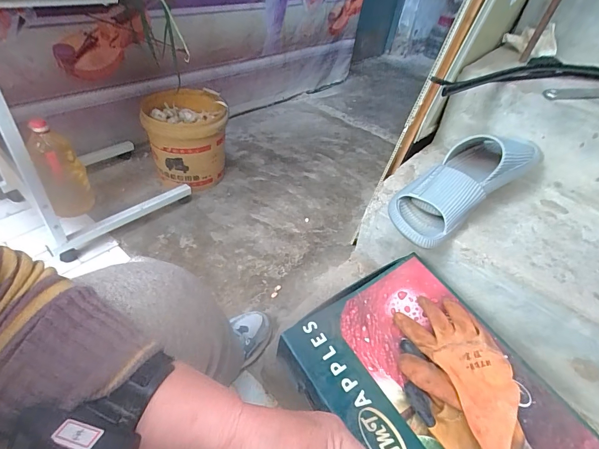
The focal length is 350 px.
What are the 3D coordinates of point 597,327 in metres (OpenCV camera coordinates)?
(0.404, 0.139, 0.475)

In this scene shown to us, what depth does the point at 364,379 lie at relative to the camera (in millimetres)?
472

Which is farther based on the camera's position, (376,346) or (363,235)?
(363,235)

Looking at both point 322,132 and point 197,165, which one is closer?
point 197,165

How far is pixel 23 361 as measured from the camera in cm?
22.1

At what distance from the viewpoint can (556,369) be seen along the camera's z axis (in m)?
0.541

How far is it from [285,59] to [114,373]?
1564 millimetres

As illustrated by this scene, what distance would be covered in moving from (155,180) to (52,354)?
3.266 ft

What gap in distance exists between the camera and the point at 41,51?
918 mm

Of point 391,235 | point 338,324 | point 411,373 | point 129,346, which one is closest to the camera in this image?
point 129,346

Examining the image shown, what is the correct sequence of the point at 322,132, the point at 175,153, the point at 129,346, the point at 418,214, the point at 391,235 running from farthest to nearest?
the point at 322,132 > the point at 175,153 > the point at 391,235 > the point at 418,214 > the point at 129,346

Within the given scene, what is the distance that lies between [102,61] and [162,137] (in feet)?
0.991

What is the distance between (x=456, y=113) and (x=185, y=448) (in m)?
0.716

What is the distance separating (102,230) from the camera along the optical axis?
2.999 feet

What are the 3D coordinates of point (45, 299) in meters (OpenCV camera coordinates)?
(-0.178, 0.052, 0.245)

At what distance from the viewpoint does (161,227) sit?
40.16 inches

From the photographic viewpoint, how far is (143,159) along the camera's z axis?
123.5cm

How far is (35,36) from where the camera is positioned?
0.903 m

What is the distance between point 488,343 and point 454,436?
12.5 centimetres

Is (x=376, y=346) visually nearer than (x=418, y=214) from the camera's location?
Yes

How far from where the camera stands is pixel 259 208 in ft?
3.692

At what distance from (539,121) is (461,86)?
0.175 m

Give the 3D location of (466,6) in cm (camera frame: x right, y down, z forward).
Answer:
(26.9, -35.2, 56.6)
